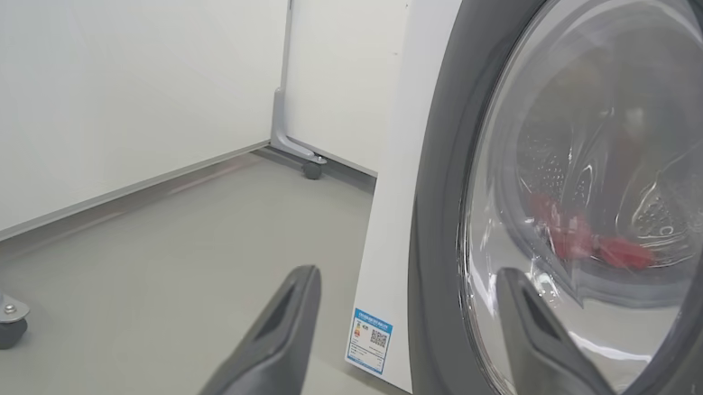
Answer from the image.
viewer distance to the spot at (74, 128): 91.2 cm
depth at the spot at (180, 280): 86.2 cm
depth at the spot at (199, 345): 71.8 cm
estimated depth of the spot at (118, 244): 93.2 cm
the spot at (18, 22) camera depth: 77.1 cm
distance the spot at (347, 144) to the spot at (199, 345): 71.9 cm
measured depth of the spot at (347, 144): 127.9 cm
